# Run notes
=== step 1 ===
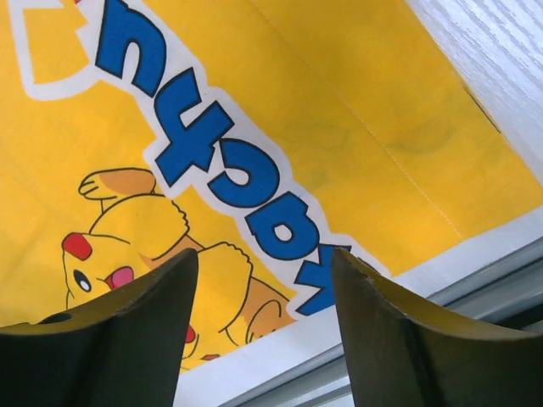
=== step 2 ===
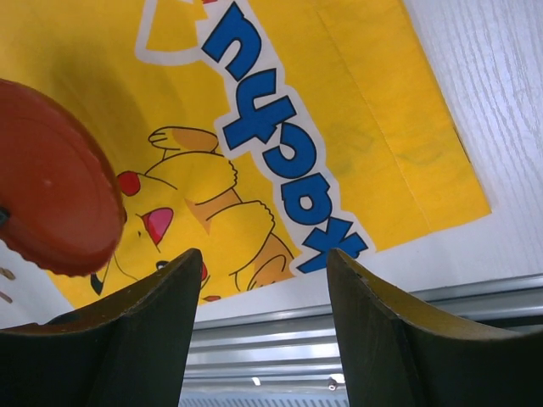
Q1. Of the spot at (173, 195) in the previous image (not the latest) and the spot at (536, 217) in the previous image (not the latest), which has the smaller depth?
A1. the spot at (536, 217) in the previous image (not the latest)

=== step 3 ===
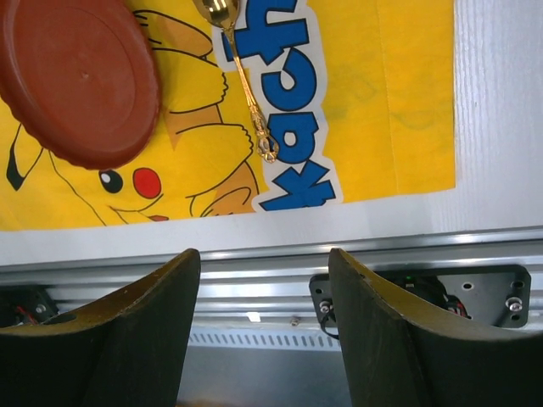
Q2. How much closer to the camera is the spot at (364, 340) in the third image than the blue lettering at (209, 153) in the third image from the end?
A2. 0.108 metres

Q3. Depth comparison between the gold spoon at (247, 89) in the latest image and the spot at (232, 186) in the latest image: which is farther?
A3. the spot at (232, 186) in the latest image

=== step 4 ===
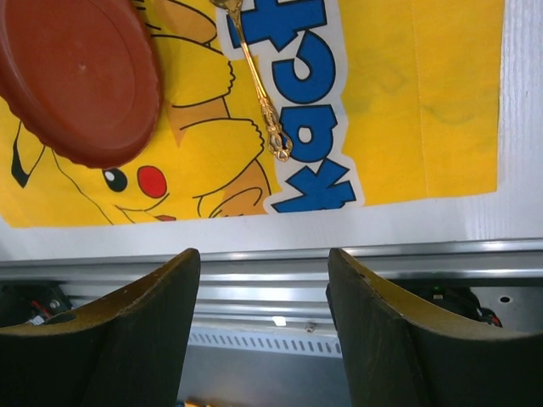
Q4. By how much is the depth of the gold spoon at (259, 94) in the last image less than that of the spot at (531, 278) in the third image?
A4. 0.051 metres

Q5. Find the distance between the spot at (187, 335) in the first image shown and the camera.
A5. 0.311 metres

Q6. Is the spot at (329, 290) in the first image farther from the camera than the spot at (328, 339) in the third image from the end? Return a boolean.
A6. false

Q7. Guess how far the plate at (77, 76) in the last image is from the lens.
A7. 0.283 metres

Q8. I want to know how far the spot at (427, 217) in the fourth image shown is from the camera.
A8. 0.263 metres

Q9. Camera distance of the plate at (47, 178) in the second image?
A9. 0.275 metres

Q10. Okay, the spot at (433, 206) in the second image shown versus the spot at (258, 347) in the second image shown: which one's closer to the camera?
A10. the spot at (433, 206) in the second image shown

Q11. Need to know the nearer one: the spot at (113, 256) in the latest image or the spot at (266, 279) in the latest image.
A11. the spot at (266, 279) in the latest image

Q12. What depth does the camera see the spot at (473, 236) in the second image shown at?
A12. 0.257 metres

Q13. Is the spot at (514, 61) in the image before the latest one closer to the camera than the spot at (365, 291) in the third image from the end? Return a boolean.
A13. false

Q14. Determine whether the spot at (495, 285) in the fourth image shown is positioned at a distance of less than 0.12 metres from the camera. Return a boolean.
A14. false

